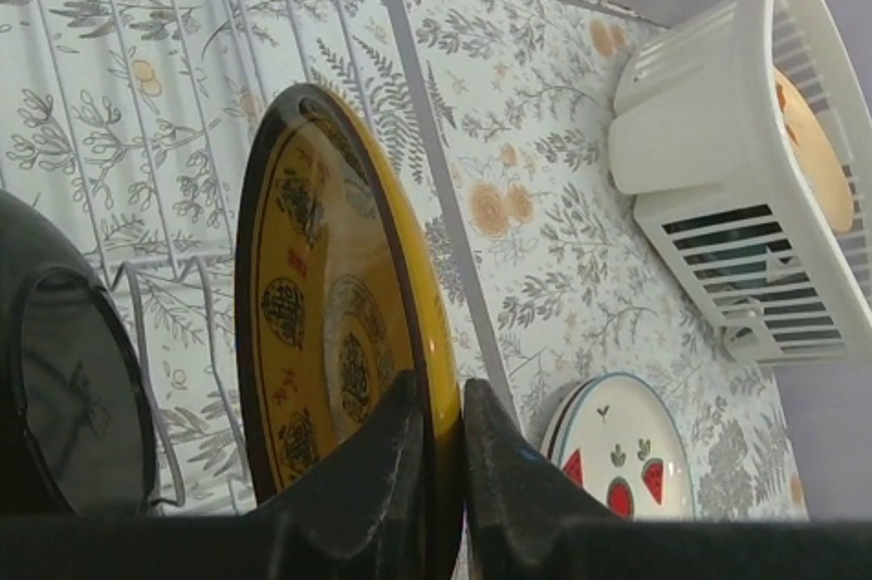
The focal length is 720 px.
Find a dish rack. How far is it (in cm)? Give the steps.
Position in the image: (794, 291)
Opposite edges: (693, 18), (824, 360)
Apparent size = sqrt((824 - 693)^2 + (360 - 18)^2) = 366 px
Actual size ≈ 35.4 cm
Depth = focal length * actual size / apparent size = 720 * 35.4 / 366 = 69.6 cm
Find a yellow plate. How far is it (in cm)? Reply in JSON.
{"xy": [339, 300], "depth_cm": 18.6}
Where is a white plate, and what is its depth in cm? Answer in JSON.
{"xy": [620, 447], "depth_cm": 55.3}
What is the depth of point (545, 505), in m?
0.081
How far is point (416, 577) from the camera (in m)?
0.104
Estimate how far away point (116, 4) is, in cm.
31.5
